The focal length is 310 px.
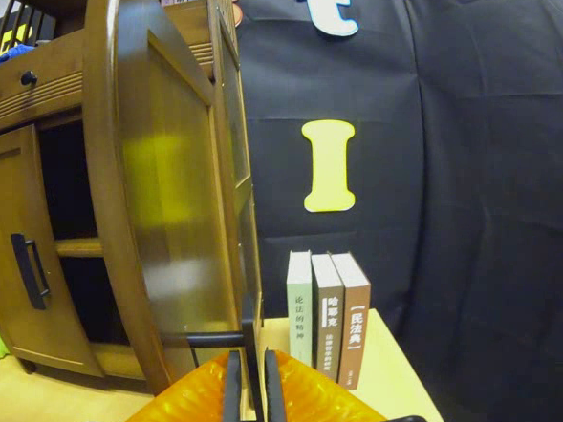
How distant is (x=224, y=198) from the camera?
1.171ft

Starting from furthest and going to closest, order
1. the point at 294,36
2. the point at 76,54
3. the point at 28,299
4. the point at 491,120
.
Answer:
the point at 294,36, the point at 491,120, the point at 28,299, the point at 76,54

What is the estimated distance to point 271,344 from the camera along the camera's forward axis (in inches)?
25.54

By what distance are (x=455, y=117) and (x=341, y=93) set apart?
369mm

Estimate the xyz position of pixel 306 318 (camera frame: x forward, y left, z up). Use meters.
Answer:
(0.491, -0.046, -0.206)

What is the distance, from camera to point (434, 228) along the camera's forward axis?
92.9 cm

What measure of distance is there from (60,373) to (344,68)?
4.114ft

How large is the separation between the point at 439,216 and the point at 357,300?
24.73 inches

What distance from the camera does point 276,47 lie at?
82.0 cm

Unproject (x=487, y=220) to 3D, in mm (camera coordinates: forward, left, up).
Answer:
(729, -591, -26)

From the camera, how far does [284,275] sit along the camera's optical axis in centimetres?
93.7

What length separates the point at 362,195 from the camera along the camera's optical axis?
933 millimetres

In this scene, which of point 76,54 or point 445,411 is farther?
point 445,411

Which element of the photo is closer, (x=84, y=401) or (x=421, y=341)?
(x=84, y=401)

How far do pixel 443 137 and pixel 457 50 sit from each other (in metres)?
0.335

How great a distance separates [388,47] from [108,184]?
109.1 cm

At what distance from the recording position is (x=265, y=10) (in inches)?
31.24

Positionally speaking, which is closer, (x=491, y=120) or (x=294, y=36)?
(x=491, y=120)

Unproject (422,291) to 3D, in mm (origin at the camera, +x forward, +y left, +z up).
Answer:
(973, -509, -318)

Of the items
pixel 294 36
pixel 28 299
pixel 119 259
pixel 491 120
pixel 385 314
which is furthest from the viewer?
pixel 385 314

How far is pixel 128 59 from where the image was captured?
0.326ft

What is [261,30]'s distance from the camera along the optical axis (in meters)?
0.804

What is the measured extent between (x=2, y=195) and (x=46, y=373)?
1.694ft
